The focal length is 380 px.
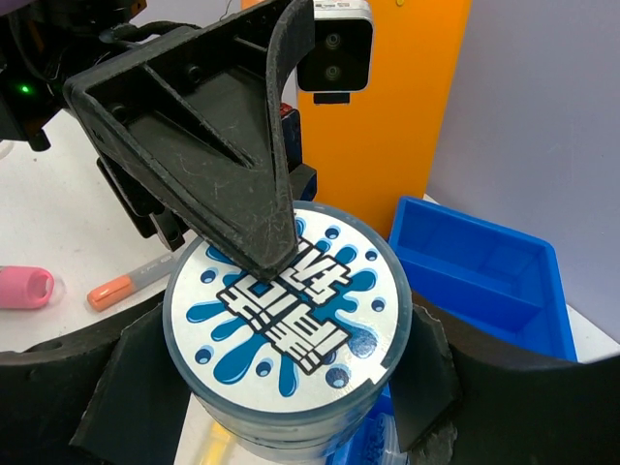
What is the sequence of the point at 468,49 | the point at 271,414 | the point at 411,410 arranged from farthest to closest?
the point at 468,49
the point at 411,410
the point at 271,414

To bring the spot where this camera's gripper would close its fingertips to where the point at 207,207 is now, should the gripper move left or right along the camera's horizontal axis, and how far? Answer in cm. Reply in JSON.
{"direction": "left", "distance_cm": 2.2}

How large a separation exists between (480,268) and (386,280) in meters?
0.462

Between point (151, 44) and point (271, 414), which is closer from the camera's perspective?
point (271, 414)

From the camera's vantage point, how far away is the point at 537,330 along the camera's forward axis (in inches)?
16.58

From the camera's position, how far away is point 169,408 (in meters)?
0.106

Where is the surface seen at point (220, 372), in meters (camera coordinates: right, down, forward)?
(-0.021, 0.031, 0.087)

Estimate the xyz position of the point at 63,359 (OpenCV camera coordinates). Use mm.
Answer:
(-43, 21, 65)

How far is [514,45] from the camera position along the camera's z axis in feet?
1.473

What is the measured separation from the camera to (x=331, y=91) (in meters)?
0.227

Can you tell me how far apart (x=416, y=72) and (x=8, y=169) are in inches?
22.12

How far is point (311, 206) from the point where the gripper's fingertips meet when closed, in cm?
4.0

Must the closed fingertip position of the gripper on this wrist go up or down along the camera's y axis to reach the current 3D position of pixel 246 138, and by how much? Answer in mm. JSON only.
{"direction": "up", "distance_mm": 49}

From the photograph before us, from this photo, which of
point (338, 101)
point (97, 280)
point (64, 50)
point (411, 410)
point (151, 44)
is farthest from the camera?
point (97, 280)

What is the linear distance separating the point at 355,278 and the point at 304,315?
1.7cm

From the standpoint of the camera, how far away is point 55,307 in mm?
400

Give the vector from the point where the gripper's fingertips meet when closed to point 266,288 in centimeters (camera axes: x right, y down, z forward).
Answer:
(-0.5, -0.3, -4.8)

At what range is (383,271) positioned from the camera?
0.340 feet

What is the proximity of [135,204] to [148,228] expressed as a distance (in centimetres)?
3.1

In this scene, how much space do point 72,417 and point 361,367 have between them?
0.187 feet

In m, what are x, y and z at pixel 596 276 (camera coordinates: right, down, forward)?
(0.366, 0.049, 0.480)

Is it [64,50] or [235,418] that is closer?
[235,418]

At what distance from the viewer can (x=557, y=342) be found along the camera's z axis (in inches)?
14.88

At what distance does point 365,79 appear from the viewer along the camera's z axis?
22.1 cm

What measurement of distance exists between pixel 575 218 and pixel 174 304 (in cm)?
52.8

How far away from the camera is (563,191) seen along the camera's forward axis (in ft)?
1.546

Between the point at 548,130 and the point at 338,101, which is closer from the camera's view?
the point at 338,101
